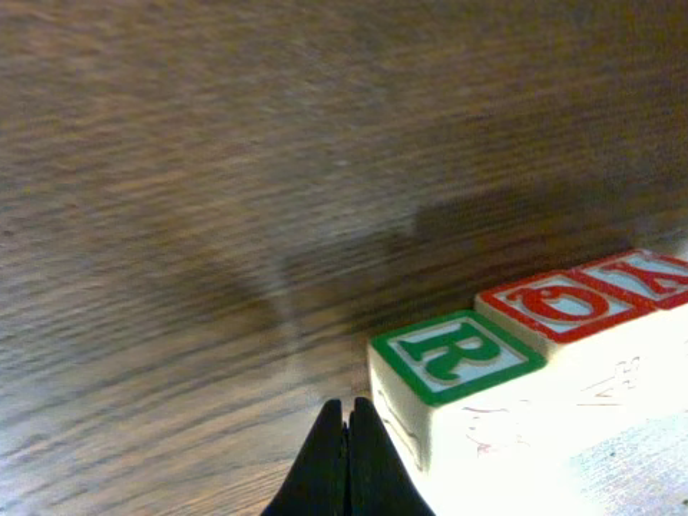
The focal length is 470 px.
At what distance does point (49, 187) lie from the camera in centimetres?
8.1

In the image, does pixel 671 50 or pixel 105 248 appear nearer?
pixel 105 248

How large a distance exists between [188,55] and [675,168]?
13.6cm

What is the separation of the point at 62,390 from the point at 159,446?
2.4cm

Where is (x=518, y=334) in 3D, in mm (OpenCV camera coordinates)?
(39, 17, 103)

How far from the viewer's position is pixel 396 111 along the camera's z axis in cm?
9.9

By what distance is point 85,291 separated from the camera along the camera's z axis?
0.088 meters

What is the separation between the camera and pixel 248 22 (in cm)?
8.5

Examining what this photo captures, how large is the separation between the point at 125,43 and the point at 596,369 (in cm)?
11.2

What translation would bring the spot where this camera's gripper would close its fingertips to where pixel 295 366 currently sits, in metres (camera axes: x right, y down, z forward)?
(-0.012, -0.009, 0.013)

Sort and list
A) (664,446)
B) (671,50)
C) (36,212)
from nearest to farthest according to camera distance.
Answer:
(36,212) < (671,50) < (664,446)

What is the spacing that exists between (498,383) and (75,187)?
87mm

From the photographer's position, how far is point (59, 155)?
0.264 ft

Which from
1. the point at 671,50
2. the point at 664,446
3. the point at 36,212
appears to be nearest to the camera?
the point at 36,212

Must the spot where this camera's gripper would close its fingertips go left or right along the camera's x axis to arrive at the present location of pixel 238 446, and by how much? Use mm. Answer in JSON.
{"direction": "left", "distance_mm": 25}

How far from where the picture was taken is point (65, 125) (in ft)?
0.261

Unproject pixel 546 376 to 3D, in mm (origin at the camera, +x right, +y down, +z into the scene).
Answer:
(42, 24, 94)

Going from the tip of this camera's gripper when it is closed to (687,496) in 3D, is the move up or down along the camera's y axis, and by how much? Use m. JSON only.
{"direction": "down", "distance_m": 0.068}

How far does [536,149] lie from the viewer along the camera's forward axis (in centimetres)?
11.5

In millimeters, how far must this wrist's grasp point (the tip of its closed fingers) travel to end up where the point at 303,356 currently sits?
20

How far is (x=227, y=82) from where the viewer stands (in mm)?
86

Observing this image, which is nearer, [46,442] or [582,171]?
[46,442]

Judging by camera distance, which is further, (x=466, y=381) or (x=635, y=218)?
(x=635, y=218)

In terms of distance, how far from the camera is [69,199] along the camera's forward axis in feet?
0.271

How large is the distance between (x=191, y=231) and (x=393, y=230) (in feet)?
0.144

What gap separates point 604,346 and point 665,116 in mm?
73

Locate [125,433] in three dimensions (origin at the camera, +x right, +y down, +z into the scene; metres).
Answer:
(-0.046, 0.037, 0.098)
